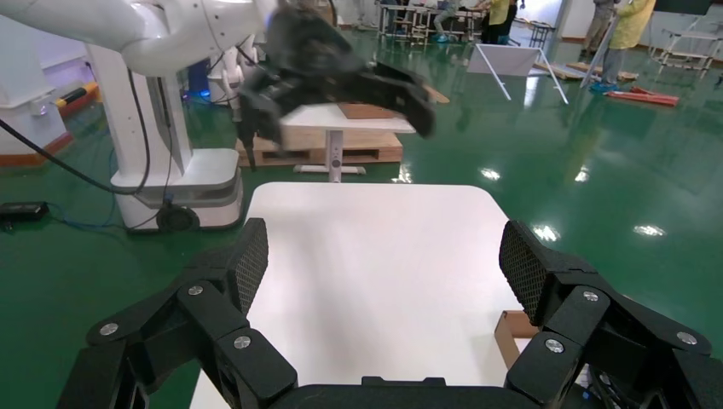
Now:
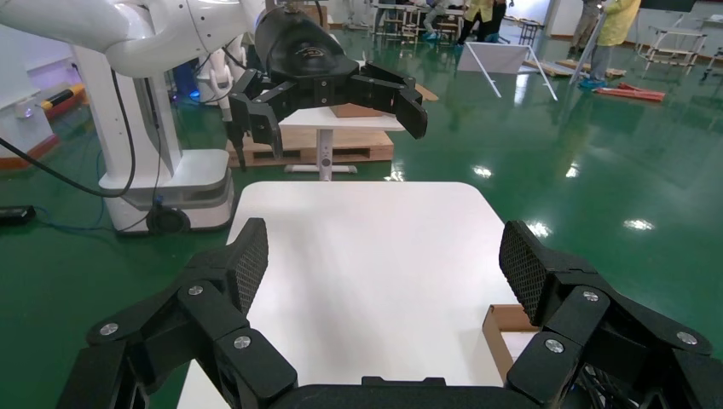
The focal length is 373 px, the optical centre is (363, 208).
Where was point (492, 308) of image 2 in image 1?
[505, 313]
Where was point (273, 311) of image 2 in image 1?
[280, 312]
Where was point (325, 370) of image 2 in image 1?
[327, 370]
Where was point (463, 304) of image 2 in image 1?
[471, 308]
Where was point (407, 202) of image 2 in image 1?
[416, 205]
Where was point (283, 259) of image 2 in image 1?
[291, 260]
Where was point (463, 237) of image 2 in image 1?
[471, 241]
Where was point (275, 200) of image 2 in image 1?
[285, 201]
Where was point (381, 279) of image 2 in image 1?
[389, 281]
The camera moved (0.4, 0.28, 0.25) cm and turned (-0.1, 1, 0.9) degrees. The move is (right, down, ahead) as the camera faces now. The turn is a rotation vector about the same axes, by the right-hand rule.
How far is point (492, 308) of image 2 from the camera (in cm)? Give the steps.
Match in image 1: (505, 313)
Lens distortion: small
Without the rotation = (505, 313) rotated by (0.1, -1, -0.9) degrees = (499, 309)
Disparity in x = 499 - 492 = 7 px, too small to triangulate
Depth by eye ≈ 54.6 cm
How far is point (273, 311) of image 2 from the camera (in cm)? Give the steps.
Match in image 1: (280, 312)
Lens distortion: small
Without the rotation = (280, 312) rotated by (0.1, -1, -0.9) degrees = (275, 313)
Disparity in x = 275 - 273 = 2 px, too small to triangulate
Depth by eye ≈ 58.9 cm
